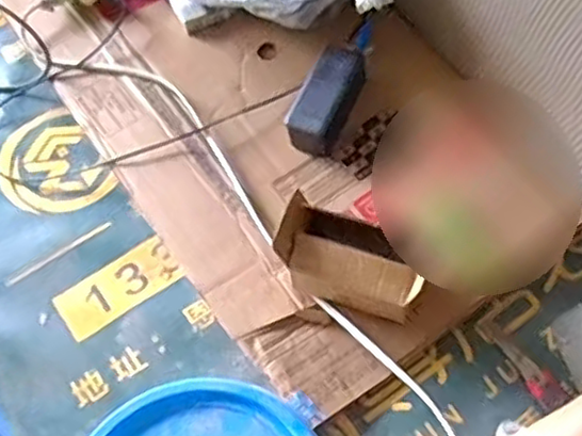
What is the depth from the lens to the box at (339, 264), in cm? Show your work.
Opposite edges: (277, 230), (417, 297)
True size across the line of sight ≈ 16.9 cm
Size in pixels = √((417 - 277)² + (297 - 230)²) = 155 px
Focal length ≈ 700 px
Depth = focal length · true size / size in pixels = 700 · 16.9 / 155 = 76.3 cm
